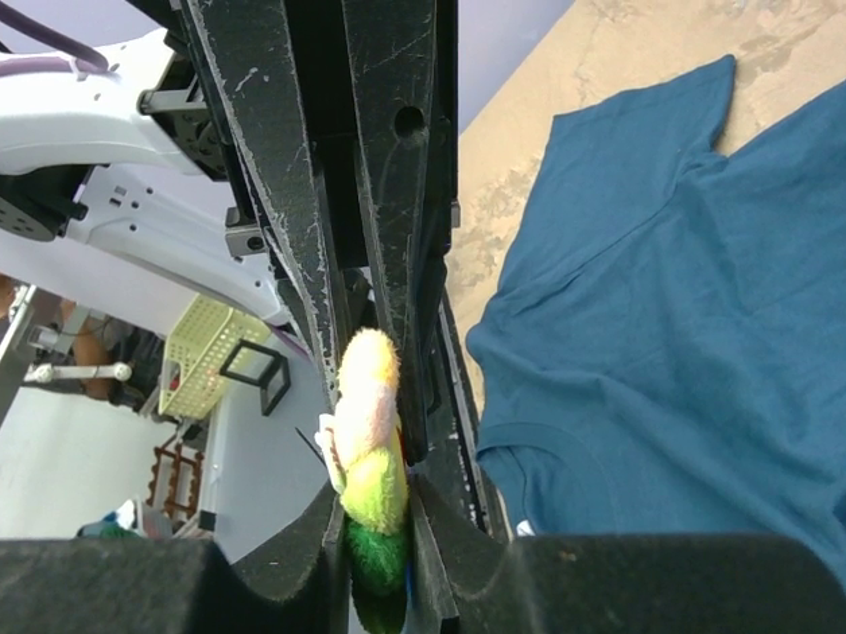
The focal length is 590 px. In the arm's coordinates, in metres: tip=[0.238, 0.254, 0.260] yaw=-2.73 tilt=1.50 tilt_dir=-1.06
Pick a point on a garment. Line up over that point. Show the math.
Garment: at (718, 400)
Spot straight below the gripper: (802, 624)
Offset right in the image ≈ 0.010 m, ignoring height (the point only appears left of the landing spot because of the viewpoint)
Offset up in the image ≈ 0.112 m
Image right, in the arm's axes = (cos(yaw), sin(yaw)) = (cos(-2.73), sin(-2.73)) = (-0.916, -0.400)
Image up, in the arm's axes = (-sin(yaw), cos(yaw)) = (0.400, -0.916)
Move = offset right × image right + offset up × image up = 0.010 × (-0.916, -0.400) + 0.112 × (0.400, -0.916) = (0.036, -0.107) m
Target = tip + move = (0.238, 0.254) + (0.036, -0.107) = (0.274, 0.147) m
Length of the move = √(0.036² + (-0.107)²) = 0.113 m
Already lined up (within 0.02 m)? 0.113 ≥ 0.02, so no
